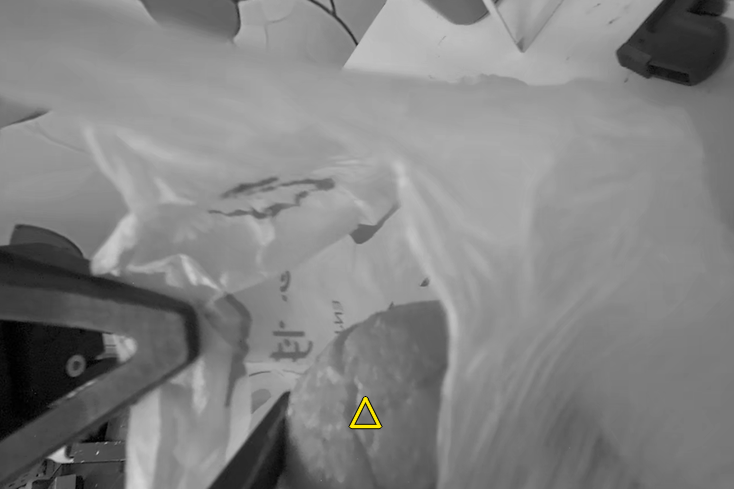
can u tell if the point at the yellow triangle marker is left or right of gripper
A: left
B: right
A: left
